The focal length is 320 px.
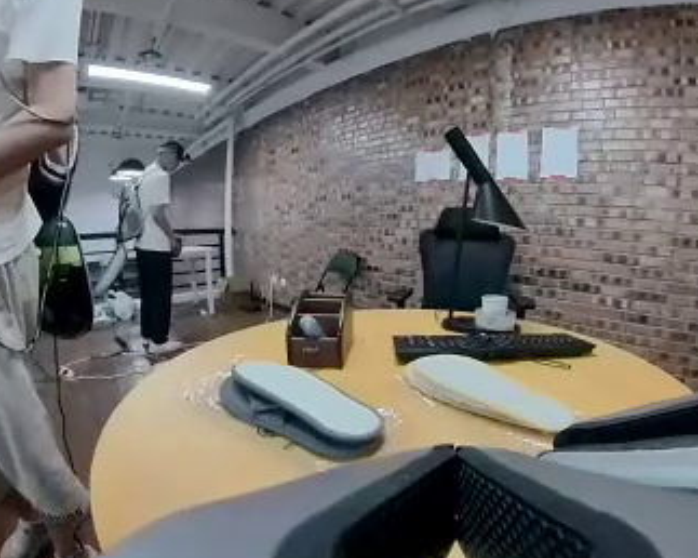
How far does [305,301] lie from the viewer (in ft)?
2.257

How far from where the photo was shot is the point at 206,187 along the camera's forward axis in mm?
5065

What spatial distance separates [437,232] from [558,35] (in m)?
1.430

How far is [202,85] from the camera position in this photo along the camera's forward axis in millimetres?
3006

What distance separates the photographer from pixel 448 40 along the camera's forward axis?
1.985 m

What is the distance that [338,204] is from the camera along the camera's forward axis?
300.3cm

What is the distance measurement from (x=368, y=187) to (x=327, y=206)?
57.5cm

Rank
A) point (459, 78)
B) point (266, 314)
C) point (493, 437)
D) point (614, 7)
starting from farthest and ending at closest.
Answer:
point (266, 314), point (459, 78), point (614, 7), point (493, 437)

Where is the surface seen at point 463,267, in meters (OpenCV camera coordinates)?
(0.584, -0.065, 1.609)

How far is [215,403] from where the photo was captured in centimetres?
48.7

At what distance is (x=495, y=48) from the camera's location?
67.83 inches

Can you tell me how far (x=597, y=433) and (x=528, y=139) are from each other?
6.570ft

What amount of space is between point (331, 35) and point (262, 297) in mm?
3058

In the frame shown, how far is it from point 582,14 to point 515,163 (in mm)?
1028

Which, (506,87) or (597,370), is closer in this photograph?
(597,370)

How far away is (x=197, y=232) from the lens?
464.8cm

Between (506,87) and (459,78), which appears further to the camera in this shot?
(459,78)

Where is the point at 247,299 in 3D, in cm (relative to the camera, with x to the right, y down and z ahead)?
(-135.6, 26.5, 447.0)

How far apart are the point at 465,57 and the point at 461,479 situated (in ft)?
8.238

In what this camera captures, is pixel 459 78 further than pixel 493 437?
Yes

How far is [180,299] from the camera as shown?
4.258m

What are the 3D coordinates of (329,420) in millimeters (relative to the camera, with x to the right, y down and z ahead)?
(-28, 166, 376)

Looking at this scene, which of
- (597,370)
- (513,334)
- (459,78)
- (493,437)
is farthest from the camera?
(459,78)
